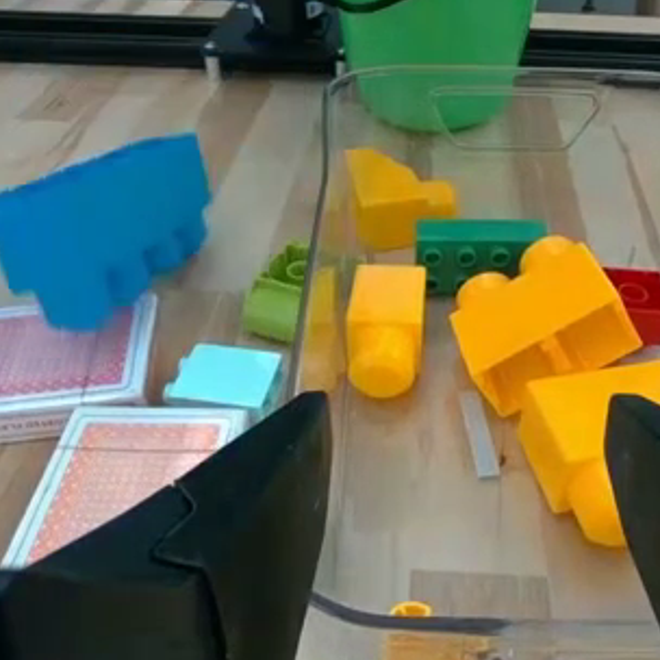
> If the pink-backed card at (9, 372) were pulled directly toward the green brick at (467, 246), would it move to the right or left in the image?
right
> Suppose a straight sweep across the picture passes the green brick at (467, 246) and then the blue brick at (96, 229). Does it end on the right or left side?
left
